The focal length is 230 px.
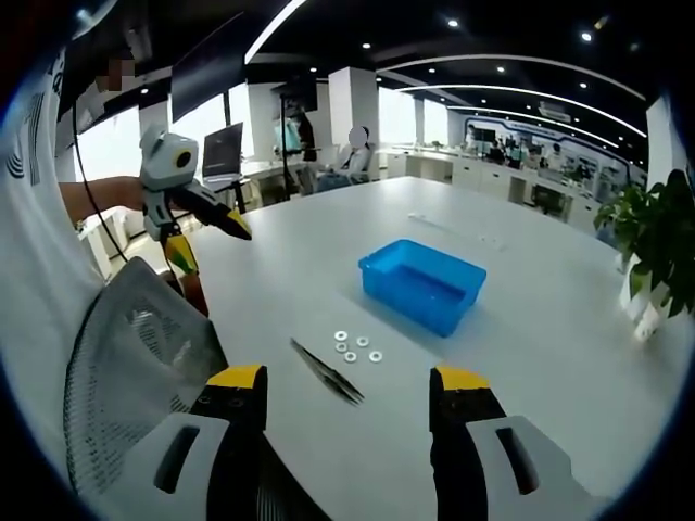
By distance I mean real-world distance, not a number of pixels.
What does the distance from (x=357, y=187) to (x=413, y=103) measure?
17.011ft

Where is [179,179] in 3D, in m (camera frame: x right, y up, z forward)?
(-0.219, 0.111, 0.220)

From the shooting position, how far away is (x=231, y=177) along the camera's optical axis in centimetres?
79.6

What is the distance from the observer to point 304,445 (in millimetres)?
164

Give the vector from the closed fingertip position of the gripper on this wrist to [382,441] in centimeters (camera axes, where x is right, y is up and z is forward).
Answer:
(2.7, -10.3, 4.2)

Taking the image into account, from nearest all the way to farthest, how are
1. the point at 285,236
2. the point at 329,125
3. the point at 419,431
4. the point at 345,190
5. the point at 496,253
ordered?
the point at 419,431 → the point at 496,253 → the point at 285,236 → the point at 345,190 → the point at 329,125

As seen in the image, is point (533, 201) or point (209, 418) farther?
point (533, 201)

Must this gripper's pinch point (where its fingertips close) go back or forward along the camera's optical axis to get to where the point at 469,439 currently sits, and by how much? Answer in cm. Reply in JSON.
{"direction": "back", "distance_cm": 7.9}

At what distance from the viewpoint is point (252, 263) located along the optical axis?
46.5 cm

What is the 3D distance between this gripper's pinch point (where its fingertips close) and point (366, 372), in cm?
13.0

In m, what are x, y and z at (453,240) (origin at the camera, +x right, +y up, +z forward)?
(0.252, 0.062, 0.521)

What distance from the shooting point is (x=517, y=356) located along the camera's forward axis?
228 mm

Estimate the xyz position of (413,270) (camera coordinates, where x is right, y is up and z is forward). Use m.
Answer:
(0.115, -0.010, 0.410)

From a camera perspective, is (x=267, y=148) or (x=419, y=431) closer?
(x=419, y=431)

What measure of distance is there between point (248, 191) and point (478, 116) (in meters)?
5.718

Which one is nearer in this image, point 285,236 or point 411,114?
point 285,236

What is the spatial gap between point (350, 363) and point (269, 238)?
16.74 inches

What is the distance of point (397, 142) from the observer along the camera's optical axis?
464.0 centimetres

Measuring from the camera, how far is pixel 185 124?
2.507 metres

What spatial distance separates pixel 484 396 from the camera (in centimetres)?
6.5

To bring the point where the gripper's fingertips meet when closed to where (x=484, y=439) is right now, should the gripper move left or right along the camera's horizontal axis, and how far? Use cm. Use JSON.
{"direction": "right", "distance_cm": 3.5}

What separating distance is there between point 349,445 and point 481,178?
9.357 ft

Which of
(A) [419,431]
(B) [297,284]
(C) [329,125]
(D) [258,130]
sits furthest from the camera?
(C) [329,125]

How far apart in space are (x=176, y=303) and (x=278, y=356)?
0.175 metres

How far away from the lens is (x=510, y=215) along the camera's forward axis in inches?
27.61

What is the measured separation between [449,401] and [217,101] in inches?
173.65

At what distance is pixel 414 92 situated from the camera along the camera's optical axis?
431.9cm
